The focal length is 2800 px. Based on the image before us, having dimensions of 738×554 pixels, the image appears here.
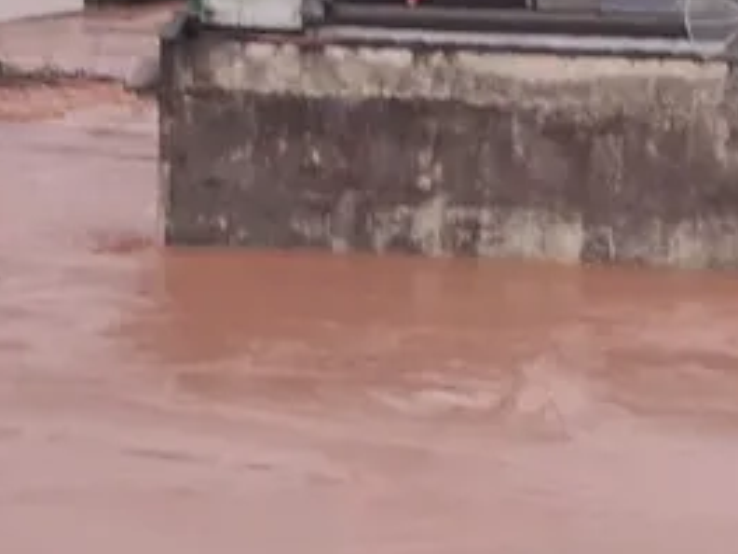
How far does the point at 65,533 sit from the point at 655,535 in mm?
2701

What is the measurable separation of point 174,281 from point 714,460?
634cm

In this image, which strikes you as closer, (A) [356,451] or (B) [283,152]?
(A) [356,451]

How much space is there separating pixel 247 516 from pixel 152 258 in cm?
804

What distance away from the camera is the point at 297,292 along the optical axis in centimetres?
1969

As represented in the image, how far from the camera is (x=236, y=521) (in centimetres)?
1307

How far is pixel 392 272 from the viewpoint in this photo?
20.5m

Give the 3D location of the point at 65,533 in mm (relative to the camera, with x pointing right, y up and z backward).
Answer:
(-1370, -1160, -12771)

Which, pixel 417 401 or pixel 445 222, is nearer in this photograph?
pixel 417 401

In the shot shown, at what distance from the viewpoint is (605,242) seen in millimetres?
21006

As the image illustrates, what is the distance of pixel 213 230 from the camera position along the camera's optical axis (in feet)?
69.3

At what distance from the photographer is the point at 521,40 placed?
21403 millimetres

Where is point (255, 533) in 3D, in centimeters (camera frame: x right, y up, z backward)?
(-52, -117, -1284)

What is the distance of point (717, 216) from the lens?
20.9 m

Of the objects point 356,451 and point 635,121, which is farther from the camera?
point 635,121

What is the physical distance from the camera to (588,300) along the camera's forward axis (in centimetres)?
1961

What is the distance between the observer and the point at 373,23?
22092 mm

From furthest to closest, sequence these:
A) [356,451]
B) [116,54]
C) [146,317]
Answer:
[116,54] → [146,317] → [356,451]

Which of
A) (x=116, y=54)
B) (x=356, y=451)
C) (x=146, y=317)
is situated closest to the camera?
(x=356, y=451)

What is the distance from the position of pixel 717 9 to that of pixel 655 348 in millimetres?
4094

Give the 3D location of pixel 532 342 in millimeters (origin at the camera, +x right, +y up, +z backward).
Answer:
(1050, -421, -17971)

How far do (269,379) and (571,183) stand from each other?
5035 millimetres

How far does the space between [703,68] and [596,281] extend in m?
1.81
